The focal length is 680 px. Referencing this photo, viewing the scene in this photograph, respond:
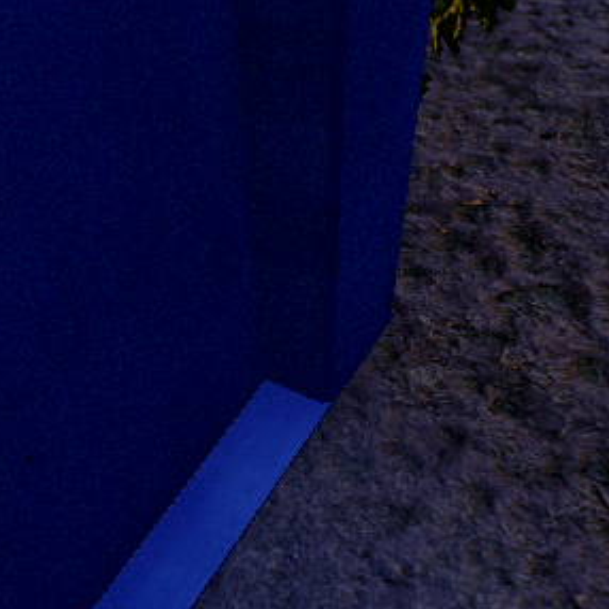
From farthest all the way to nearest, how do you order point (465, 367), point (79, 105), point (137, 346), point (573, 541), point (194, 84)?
point (465, 367), point (573, 541), point (137, 346), point (194, 84), point (79, 105)

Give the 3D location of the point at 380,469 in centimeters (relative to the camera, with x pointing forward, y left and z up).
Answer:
(448, -46, -109)

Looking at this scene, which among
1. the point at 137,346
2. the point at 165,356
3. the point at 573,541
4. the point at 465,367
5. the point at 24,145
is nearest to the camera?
the point at 24,145

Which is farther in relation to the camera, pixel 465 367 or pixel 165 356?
pixel 465 367

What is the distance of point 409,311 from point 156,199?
2842mm

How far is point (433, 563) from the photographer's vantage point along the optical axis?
4.03 meters

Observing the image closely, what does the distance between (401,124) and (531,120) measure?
136 inches

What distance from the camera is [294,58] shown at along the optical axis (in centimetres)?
318

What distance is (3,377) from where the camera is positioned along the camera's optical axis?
2.47 meters

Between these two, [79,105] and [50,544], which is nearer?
[79,105]

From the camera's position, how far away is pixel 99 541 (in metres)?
3.52

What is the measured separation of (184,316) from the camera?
3.59m

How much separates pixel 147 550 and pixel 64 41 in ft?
9.61

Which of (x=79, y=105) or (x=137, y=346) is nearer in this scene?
(x=79, y=105)

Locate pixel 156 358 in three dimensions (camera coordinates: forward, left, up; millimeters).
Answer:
(3474, 783, -288)

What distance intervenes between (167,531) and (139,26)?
9.35 ft

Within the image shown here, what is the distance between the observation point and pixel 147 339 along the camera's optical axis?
132 inches

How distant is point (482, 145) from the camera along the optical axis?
6.88 m

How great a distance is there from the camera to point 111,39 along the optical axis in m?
2.52

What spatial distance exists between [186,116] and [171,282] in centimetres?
77

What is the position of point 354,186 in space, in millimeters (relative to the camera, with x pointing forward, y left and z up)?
(3741, -209, 567)

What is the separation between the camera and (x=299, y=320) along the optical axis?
433cm

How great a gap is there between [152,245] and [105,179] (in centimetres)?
49
